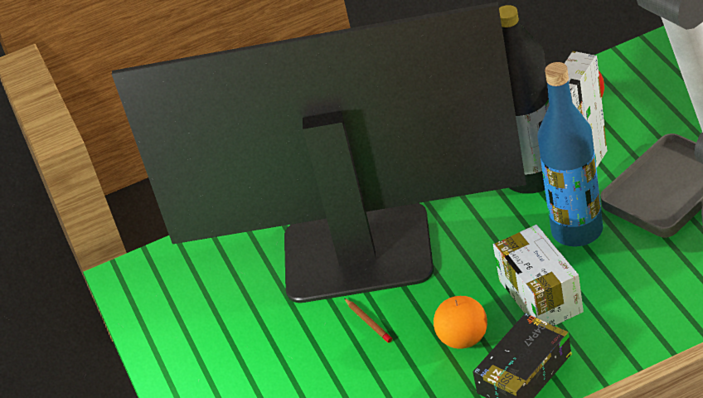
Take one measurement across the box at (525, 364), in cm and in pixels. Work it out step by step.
Real span ≈ 8.4 cm
Edges: (499, 341), (546, 383)
Span in pixels = √((546 − 499)² + (383 − 341)²) = 63 px
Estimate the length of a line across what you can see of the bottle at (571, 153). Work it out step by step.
Real span ≈ 7.5 cm
Edges: (540, 158), (593, 150)
Span in pixels = √((593 − 540)² + (158 − 150)²) = 54 px
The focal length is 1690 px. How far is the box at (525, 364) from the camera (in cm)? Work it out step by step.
Distance = focal length × real span ÷ span in pixels = 1690 × 8.4 ÷ 63 = 225.3 cm
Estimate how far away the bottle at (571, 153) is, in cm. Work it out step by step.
Distance = focal length × real span ÷ span in pixels = 1690 × 7.5 ÷ 54 = 234.7 cm
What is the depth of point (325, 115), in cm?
232.9
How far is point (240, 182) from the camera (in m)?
2.411
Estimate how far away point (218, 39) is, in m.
3.976
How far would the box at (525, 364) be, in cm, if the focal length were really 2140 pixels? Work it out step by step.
Distance = focal length × real span ÷ span in pixels = 2140 × 8.4 ÷ 63 = 285.3 cm
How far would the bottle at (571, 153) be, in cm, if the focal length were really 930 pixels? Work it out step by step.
Distance = focal length × real span ÷ span in pixels = 930 × 7.5 ÷ 54 = 129.2 cm
